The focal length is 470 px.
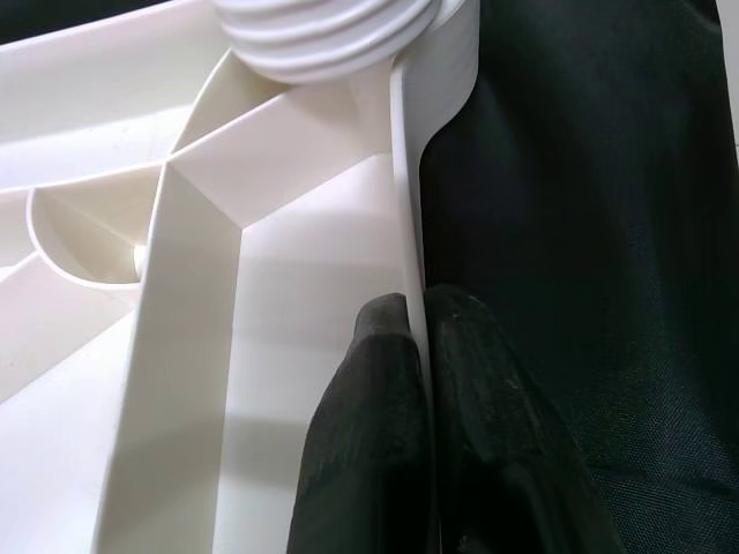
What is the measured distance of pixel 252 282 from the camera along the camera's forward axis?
14.8 cm

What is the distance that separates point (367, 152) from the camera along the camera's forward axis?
149 millimetres

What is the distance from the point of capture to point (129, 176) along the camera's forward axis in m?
0.14

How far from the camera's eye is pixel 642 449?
0.314 ft

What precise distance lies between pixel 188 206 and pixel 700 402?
0.14 meters

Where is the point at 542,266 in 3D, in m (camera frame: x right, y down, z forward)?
(0.041, -0.002, 0.116)

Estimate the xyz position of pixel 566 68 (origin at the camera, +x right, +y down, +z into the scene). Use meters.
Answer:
(0.054, -0.058, 0.133)

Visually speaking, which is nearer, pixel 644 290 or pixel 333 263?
pixel 644 290

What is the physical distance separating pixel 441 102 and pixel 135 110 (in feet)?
0.42

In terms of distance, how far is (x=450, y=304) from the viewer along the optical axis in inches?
3.00

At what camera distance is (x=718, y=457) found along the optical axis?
9.1 centimetres

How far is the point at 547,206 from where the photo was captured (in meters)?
0.12

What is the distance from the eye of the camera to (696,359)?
0.10 m

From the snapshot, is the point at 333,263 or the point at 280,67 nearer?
the point at 280,67

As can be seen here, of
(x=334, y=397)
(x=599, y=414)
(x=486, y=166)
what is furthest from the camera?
(x=486, y=166)

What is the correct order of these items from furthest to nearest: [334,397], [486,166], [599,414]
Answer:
[486,166]
[599,414]
[334,397]

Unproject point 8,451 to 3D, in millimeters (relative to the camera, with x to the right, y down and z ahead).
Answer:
(-118, 57, 150)

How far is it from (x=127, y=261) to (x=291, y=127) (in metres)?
0.07

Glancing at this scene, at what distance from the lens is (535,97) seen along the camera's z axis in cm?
13.3

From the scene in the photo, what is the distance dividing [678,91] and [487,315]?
0.306 ft

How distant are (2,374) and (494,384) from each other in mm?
164

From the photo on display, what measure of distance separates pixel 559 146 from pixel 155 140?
145 mm

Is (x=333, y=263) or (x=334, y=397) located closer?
(x=334, y=397)
